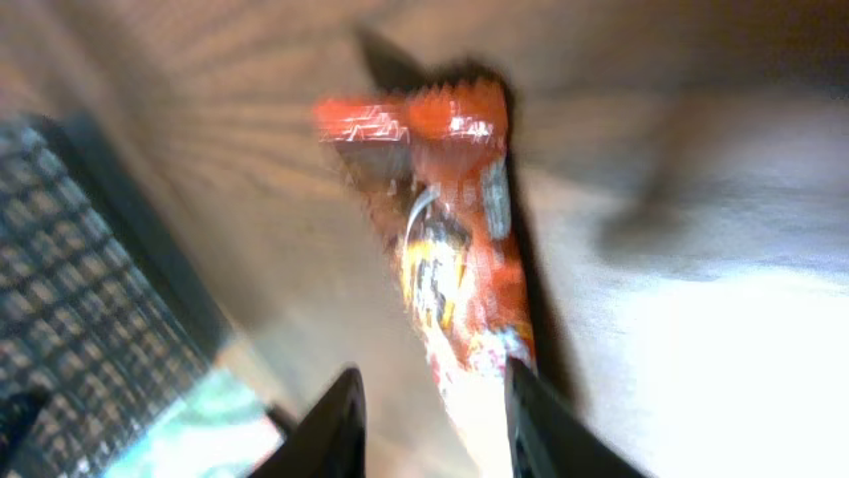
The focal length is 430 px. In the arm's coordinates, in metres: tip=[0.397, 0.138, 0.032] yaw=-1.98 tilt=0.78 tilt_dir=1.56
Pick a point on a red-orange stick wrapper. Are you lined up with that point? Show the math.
Red-orange stick wrapper: pixel (419, 144)
Spot straight below the gripper: (486, 329)
Offset right in the picture ≈ -0.027 m
Offset up in the picture ≈ 0.040 m
Picture right, in the arm's axes = (cos(yaw), sin(yaw)) = (cos(-1.98), sin(-1.98)) = (-0.398, -0.917)
Picture up, in the arm's axes = (-sin(yaw), cos(yaw)) = (0.917, -0.398)
Move = offset right × picture right + offset up × picture up = -0.027 × (-0.398, -0.917) + 0.040 × (0.917, -0.398) = (0.047, 0.009) m
Goal = tip + move = (0.397, 0.138) + (0.047, 0.009) = (0.444, 0.147) m
Length of the move = √(0.047² + 0.009²) = 0.048 m
Lined up (within 0.02 m)? 0.048 ≥ 0.02, so no
